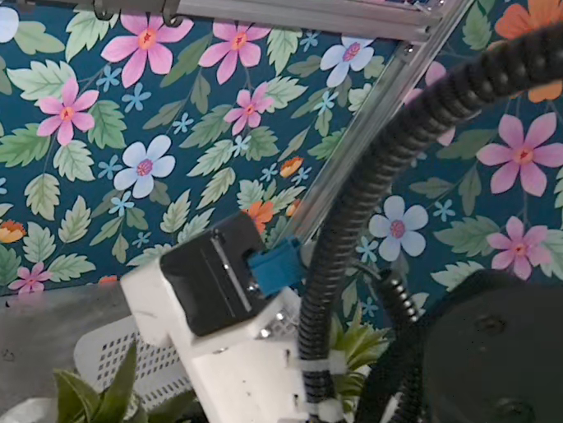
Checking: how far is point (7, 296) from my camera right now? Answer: about 0.676 m
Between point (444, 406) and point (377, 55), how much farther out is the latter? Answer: about 0.730 m
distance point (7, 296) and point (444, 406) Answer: about 0.671 m
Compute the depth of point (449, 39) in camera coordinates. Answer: about 0.868 m
